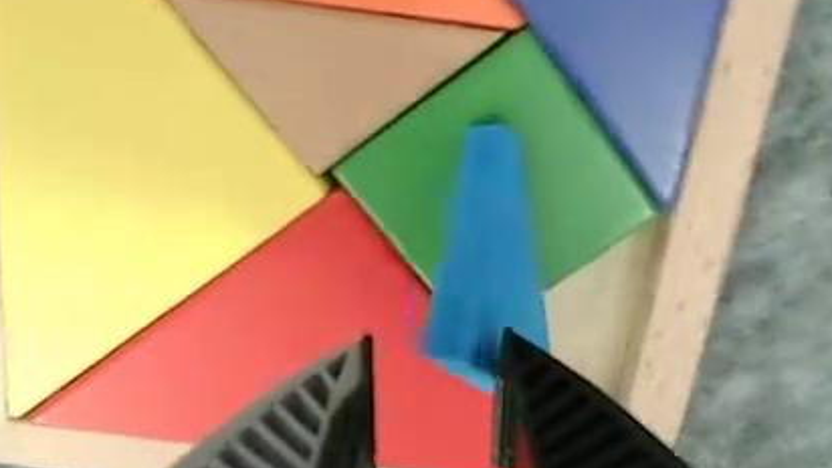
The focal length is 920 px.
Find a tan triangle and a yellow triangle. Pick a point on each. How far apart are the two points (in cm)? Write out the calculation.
Tan triangle: at (318, 71), depth ≈ 12.4 cm
Yellow triangle: at (97, 132), depth ≈ 12.7 cm
Offset across the image ≈ 3.2 cm
Depth offset = 12.7 - 12.4 = 0.3 cm
Distance = √(offset across the image² + depth offset²) = √(3.2² + 0.3²) = 3.2 cm
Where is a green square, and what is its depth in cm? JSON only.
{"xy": [584, 172], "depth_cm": 13.0}
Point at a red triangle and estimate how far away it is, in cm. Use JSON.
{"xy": [269, 339], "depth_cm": 14.2}
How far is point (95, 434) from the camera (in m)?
0.148
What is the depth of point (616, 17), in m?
0.122
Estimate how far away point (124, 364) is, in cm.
14.3
